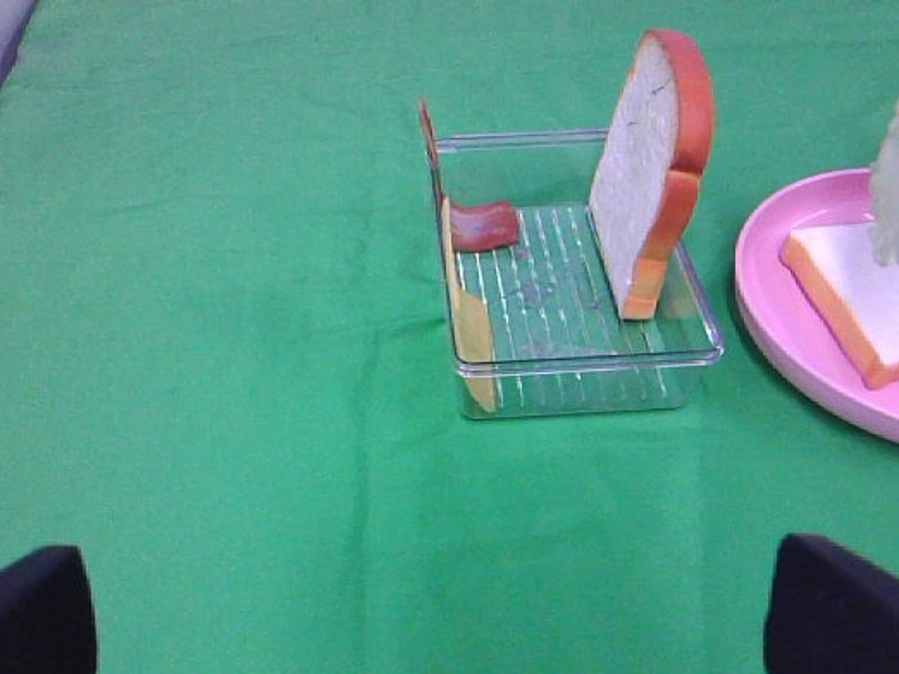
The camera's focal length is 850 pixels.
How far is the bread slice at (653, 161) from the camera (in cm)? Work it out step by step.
Actual size ~ 13.6 cm
Edge pixels: (613, 288), (691, 42)
Apparent size = sqrt((691 - 613)**2 + (288 - 42)**2) = 258 px
Depth = focal length * actual size / apparent size = 850 * 13.6 / 258 = 44.8 cm
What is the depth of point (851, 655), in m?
0.101
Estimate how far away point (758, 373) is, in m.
0.468
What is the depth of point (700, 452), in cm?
43.3
